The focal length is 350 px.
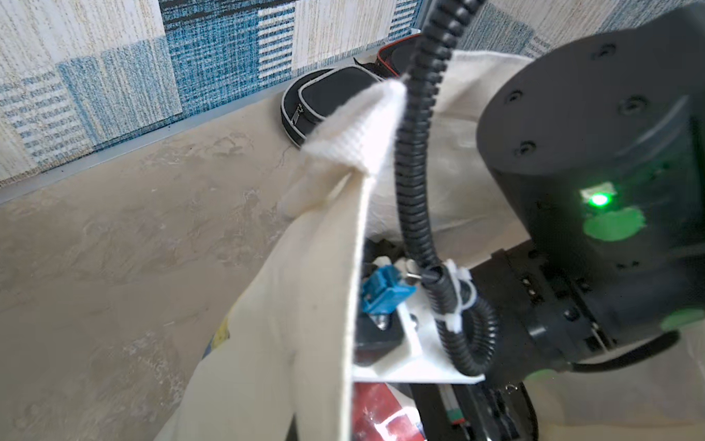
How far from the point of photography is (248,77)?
0.558m

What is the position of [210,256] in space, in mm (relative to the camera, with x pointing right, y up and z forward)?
(-162, -38, 382)

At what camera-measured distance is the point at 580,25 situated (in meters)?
0.624

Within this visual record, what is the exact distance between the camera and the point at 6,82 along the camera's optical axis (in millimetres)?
330

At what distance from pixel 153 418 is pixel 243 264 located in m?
0.158

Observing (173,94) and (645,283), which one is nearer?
(645,283)

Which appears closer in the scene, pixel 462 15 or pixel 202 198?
pixel 462 15

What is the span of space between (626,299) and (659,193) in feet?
0.199

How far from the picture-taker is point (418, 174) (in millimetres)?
94

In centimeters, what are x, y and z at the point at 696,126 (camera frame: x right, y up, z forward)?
(9.2, 2.4, 10.3)

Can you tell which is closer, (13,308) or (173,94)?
(13,308)

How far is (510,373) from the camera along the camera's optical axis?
0.170 meters

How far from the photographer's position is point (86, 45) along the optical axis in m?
0.366

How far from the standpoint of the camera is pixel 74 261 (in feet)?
1.124

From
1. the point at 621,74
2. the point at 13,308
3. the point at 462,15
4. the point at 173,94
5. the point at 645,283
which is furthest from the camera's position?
the point at 173,94

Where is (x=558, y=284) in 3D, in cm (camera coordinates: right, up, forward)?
(9.1, -2.7, 16.4)

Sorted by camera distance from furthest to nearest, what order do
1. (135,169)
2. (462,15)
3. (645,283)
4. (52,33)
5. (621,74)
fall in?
(135,169)
(52,33)
(645,283)
(621,74)
(462,15)

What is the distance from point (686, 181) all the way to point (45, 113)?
0.533 metres

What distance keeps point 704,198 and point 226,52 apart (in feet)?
1.764

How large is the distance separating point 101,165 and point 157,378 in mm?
268

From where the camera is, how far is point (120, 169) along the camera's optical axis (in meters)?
0.416

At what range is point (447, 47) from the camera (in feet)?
0.262

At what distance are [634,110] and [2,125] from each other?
52.8 centimetres
